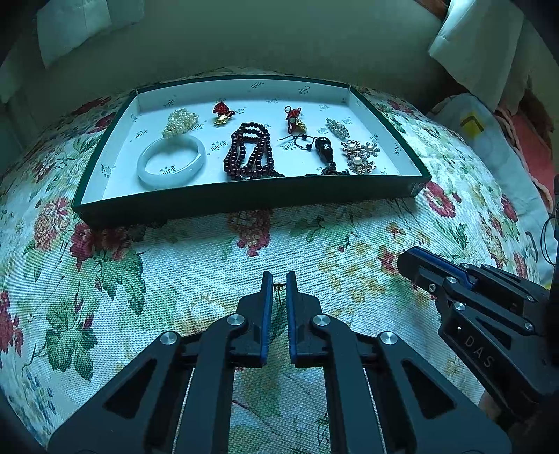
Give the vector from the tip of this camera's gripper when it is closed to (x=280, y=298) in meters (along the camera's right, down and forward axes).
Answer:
(0.001, 0.013, 0.006)

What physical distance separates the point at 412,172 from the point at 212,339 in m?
0.247

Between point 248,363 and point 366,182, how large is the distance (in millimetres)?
156

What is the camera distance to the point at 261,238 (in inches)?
6.24

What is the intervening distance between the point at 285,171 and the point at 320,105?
0.549 ft

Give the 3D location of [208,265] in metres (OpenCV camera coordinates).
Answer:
(-0.049, 0.027, 0.141)

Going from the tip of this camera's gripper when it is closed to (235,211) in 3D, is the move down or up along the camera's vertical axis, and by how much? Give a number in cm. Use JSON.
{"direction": "up", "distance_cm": 4.6}

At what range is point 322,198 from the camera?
0.175 m

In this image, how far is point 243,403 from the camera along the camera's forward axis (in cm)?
9.6

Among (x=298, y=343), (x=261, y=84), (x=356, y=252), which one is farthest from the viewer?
(x=261, y=84)

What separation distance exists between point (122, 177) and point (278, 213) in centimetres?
15.9

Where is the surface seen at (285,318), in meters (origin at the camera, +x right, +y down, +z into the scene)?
(0.004, 0.060, 0.130)

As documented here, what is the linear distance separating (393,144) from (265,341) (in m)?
0.260

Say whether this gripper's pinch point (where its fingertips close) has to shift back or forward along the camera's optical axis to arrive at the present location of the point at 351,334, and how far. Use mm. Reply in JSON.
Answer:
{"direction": "back", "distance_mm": 61}

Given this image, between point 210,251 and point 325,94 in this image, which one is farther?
point 325,94

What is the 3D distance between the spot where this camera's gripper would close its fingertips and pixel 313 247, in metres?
0.044

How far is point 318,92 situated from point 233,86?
0.132 m

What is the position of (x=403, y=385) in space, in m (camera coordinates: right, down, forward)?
(0.037, 0.048, 0.043)

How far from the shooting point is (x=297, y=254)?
0.156m

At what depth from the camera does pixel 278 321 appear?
5.04 inches

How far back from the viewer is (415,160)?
20.0cm

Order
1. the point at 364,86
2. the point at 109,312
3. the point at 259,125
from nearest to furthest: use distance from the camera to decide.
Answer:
1. the point at 109,312
2. the point at 259,125
3. the point at 364,86

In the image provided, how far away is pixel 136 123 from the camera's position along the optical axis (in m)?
0.218

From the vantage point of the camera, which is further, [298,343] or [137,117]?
[137,117]

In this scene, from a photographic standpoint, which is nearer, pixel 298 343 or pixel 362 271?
pixel 298 343

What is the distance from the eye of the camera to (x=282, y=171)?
195 mm

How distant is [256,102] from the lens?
0.264 meters
